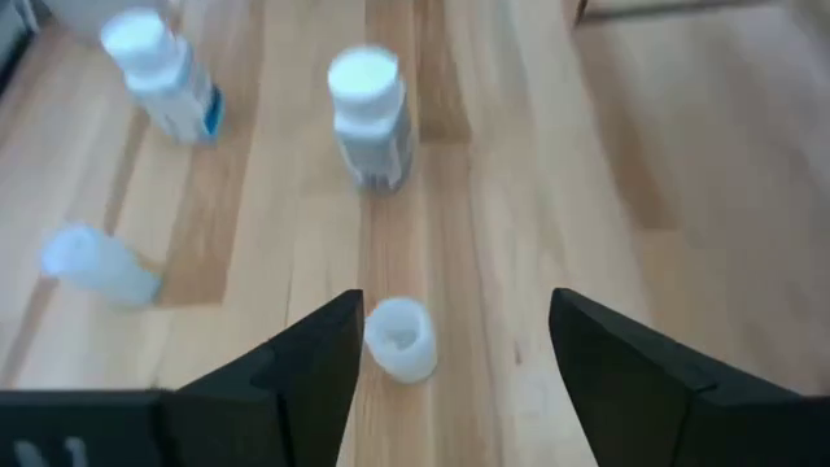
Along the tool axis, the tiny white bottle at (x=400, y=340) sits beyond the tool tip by 7.0cm.
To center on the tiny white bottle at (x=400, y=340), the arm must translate left.
